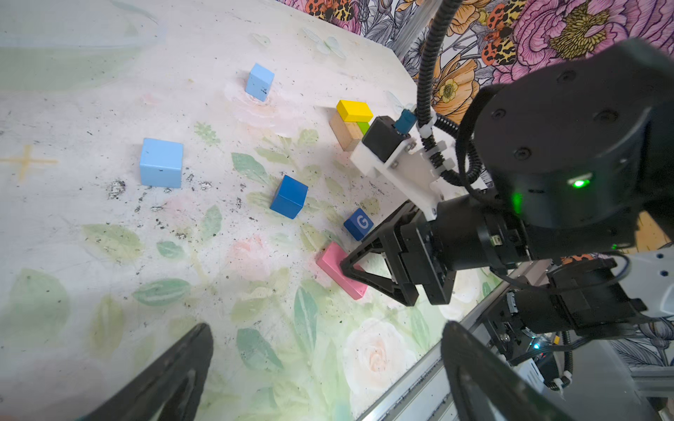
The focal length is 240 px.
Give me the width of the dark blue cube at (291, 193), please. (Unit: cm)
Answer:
Around 3 centimetres across.
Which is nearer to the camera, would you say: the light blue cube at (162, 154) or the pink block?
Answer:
The light blue cube is the nearer one.
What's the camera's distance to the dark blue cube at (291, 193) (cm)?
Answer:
26 centimetres.
